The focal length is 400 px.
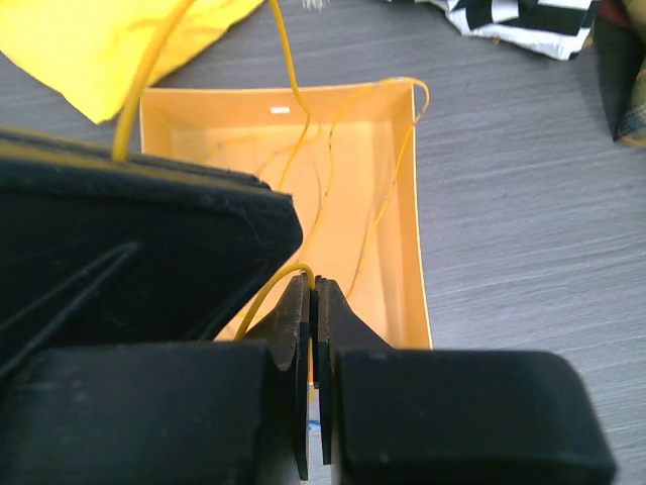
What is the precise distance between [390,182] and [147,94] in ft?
0.614

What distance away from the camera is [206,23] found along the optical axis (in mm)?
294

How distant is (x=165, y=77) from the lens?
0.321 m

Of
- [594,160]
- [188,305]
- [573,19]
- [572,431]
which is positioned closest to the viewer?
[572,431]

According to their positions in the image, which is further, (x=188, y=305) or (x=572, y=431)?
(x=188, y=305)

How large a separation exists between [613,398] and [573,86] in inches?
10.37

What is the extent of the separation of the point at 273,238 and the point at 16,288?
41 millimetres

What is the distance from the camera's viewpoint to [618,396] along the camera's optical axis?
319 mm

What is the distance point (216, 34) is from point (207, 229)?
29.8 cm

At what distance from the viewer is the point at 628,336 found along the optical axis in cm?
32.3

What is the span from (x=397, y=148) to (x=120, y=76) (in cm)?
20.9

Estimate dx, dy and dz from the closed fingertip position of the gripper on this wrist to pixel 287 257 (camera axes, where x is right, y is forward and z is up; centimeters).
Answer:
(-0.5, -6.6, 1.5)

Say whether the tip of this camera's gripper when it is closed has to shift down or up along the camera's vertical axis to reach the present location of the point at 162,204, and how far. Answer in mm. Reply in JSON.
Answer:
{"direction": "up", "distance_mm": 24}

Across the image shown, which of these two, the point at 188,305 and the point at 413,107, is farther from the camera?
the point at 413,107

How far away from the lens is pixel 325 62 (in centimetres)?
32.9

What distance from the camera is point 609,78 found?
1.116ft

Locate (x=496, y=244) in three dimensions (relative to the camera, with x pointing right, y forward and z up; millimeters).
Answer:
(141, 324, -2)

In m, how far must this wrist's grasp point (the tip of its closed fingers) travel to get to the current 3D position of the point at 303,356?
0.073

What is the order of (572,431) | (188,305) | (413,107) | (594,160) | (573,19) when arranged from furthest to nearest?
1. (594,160)
2. (573,19)
3. (413,107)
4. (188,305)
5. (572,431)

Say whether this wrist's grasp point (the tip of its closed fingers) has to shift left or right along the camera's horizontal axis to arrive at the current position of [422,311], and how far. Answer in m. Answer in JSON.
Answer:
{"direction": "right", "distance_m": 0.068}

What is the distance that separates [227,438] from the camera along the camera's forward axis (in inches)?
1.21

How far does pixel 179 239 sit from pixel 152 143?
0.240 m

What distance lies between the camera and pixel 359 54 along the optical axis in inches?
13.03

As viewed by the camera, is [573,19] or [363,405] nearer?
[363,405]

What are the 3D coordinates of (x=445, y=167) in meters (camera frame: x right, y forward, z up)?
(0.100, 0.327, 0.062)

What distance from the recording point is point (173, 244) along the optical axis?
62mm

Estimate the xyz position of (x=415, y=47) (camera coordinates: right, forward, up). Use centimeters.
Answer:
(7.7, 33.4, 16.5)
